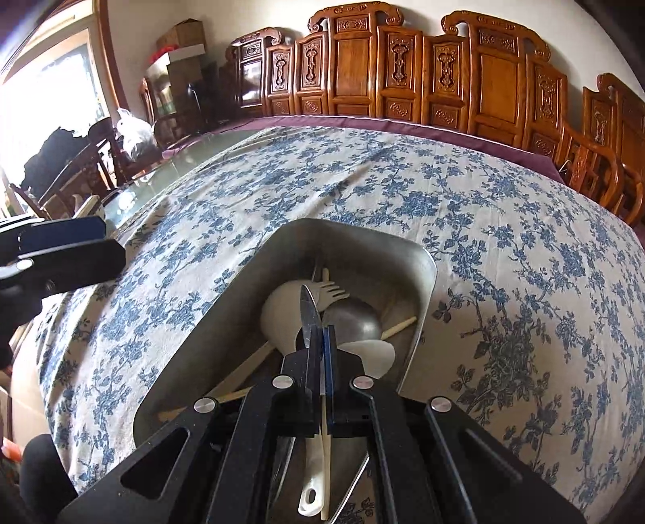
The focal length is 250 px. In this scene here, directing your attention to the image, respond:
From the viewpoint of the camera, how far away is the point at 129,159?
1159 millimetres

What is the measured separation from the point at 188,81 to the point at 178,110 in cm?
25.9

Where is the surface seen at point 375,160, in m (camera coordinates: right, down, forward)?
(0.091, -0.187, 0.381)

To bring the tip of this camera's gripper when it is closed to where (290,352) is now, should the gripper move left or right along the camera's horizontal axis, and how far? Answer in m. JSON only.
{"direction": "left", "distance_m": 0.021}

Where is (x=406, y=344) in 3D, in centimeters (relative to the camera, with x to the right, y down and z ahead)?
(6.2, 5.2, 16.9)

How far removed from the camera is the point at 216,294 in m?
0.225

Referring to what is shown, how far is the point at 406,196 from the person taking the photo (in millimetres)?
300

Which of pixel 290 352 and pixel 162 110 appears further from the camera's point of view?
pixel 162 110

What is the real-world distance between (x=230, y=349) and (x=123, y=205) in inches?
22.25

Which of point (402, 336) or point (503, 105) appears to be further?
point (503, 105)

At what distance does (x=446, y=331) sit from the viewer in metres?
0.172

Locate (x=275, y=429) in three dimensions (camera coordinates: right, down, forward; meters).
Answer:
(-0.014, 0.047, 0.063)

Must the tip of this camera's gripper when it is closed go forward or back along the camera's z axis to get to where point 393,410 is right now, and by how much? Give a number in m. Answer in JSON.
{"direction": "back", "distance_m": 0.065}

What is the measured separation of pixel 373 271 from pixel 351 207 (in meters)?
0.121

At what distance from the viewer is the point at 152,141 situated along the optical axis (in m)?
1.229

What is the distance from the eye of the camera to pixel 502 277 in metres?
0.196

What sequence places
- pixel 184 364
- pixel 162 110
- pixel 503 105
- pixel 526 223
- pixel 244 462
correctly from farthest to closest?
pixel 162 110, pixel 503 105, pixel 526 223, pixel 184 364, pixel 244 462

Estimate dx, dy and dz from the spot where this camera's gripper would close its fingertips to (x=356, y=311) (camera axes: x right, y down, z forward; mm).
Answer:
(25, -8, 48)

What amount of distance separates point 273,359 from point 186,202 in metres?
0.338

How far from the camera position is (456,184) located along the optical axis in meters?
0.314

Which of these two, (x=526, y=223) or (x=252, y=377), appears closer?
(x=252, y=377)

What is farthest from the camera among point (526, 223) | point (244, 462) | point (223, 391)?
point (526, 223)

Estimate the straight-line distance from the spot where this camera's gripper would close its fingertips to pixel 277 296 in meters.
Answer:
0.060

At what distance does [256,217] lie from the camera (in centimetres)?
29.9

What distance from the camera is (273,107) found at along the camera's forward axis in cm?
125.1

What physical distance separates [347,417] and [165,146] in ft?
5.809

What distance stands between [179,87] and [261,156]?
1.525 metres
